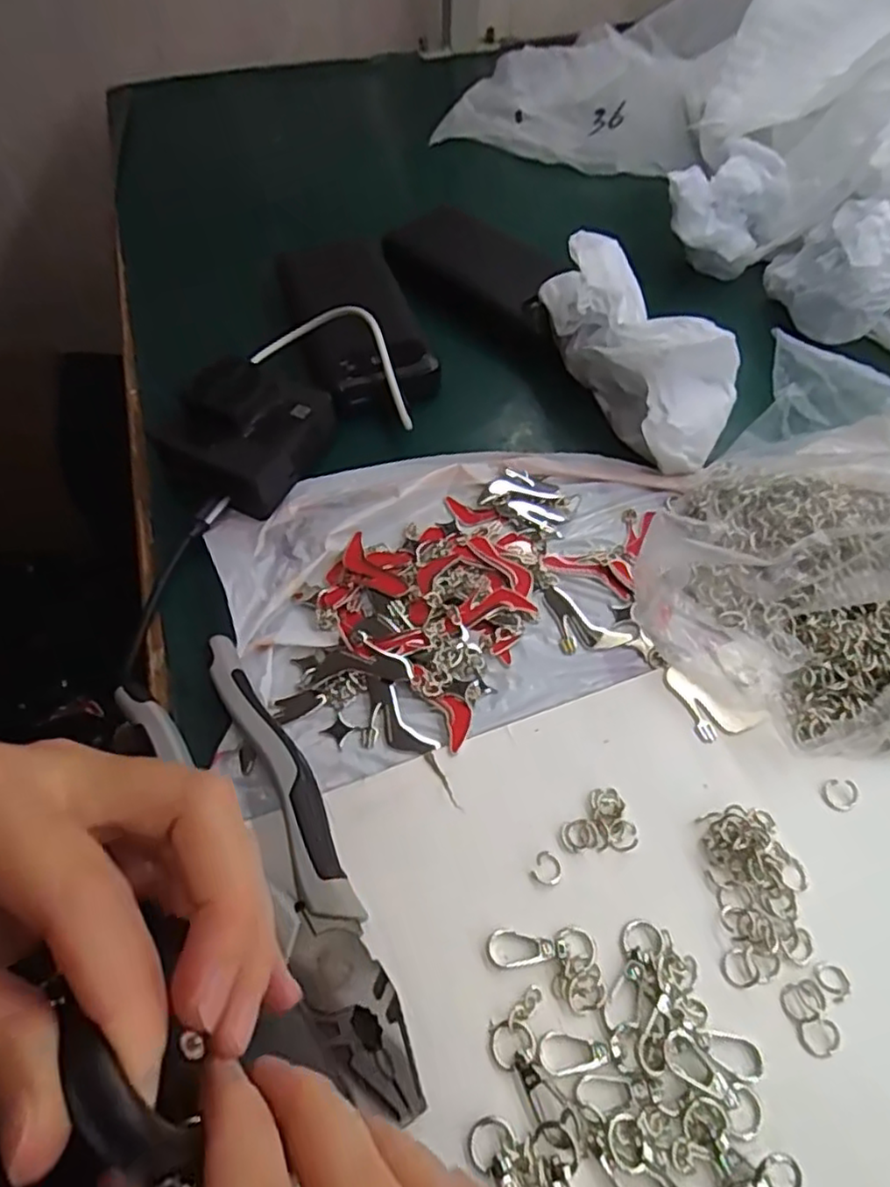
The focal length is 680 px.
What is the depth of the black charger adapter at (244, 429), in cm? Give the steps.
Opposite edges: (179, 397), (317, 464)
Physical size ≈ 8.5 cm
Size in pixels = √((317 − 179)² + (464 − 397)²) = 153 px
Distance from the camera = focal length × physical size ÷ size in pixels = 680 × 8.5 ÷ 153 = 37.8 cm
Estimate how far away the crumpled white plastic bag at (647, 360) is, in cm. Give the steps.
Opposite edges: (544, 283), (726, 426)
Physical size ≈ 13.4 cm
Size in pixels = √((726 − 544)² + (426 − 283)²) = 231 px
Distance from the camera = focal length × physical size ÷ size in pixels = 680 × 13.4 ÷ 231 = 39.4 cm
